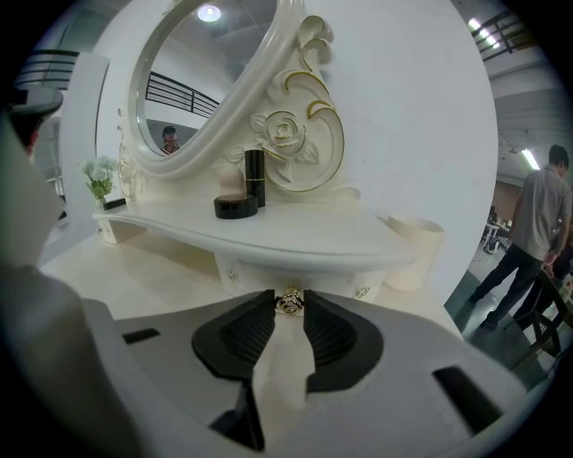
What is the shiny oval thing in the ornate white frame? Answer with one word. Mirror
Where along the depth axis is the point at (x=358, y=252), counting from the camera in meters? around 0.082 m
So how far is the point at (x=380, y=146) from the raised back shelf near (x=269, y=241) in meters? around 0.216 m
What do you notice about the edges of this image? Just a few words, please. Dark corners and fisheye distortion
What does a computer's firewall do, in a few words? Blocks unwanted network traffic
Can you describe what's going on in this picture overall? A gripper with two black fingers is pointed at an ornate white vanity table with a carved rose and gold trim. A few items sit on its shelf, including a black cylinder and a small vase of pale flowers. On the right, a person in a grey shirt and dark trousers stands in a large indoor space.
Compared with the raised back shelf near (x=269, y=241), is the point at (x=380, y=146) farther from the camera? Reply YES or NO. YES
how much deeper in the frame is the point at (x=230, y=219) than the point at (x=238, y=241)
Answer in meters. around 0.042 m
